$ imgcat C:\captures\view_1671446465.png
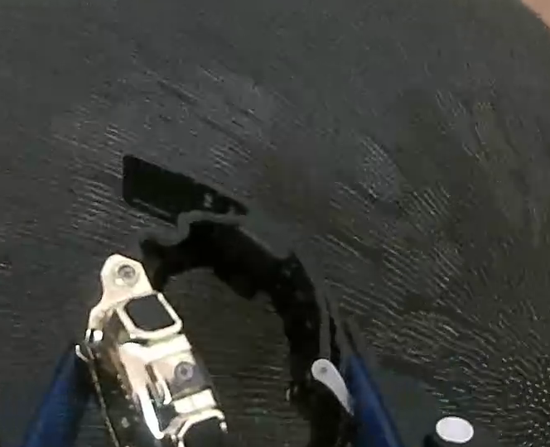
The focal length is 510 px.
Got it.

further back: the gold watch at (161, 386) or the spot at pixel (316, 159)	the spot at pixel (316, 159)
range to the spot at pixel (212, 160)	190 millimeters
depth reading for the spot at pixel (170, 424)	82 millimeters
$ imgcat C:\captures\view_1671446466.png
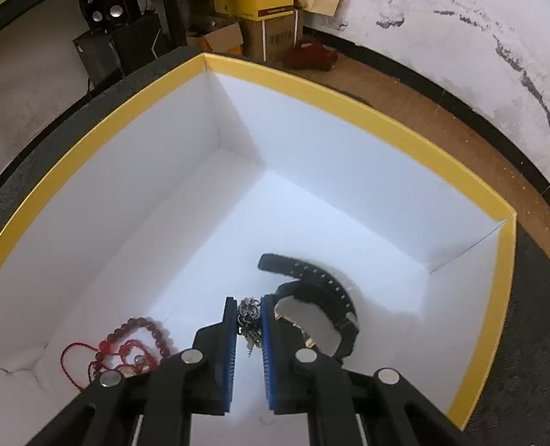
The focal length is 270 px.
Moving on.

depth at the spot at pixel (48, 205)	118 millimeters
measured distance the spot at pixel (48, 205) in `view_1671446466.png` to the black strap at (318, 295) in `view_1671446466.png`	184 millimeters
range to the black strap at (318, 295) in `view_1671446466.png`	169 millimeters
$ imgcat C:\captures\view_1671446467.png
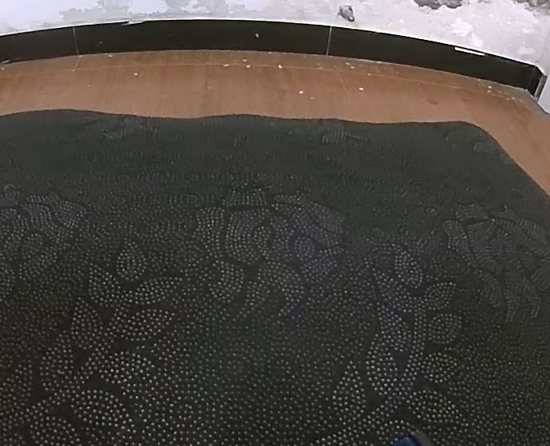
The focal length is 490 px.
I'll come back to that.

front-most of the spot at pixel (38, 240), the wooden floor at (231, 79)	the spot at pixel (38, 240)
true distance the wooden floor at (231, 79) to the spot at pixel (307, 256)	1160 millimeters
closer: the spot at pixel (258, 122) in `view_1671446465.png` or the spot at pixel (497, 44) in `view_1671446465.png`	the spot at pixel (258, 122) in `view_1671446465.png`
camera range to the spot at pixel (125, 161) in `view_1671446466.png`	161 millimeters
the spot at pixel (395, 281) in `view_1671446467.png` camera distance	284 millimeters
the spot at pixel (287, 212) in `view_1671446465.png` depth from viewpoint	181 millimeters
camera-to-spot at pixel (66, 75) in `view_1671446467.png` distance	1337 millimeters
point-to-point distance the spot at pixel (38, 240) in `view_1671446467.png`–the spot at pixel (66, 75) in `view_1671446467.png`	1251 millimeters
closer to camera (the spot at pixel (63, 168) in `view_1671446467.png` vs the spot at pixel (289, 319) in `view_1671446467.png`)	the spot at pixel (289, 319) in `view_1671446467.png`
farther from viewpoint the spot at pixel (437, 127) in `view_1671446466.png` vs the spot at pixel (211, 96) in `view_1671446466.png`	the spot at pixel (437, 127) in `view_1671446466.png`
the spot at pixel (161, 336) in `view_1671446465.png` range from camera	90 millimeters
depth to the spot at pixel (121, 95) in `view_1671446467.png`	1257 millimeters
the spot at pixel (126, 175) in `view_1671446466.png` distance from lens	169 millimeters
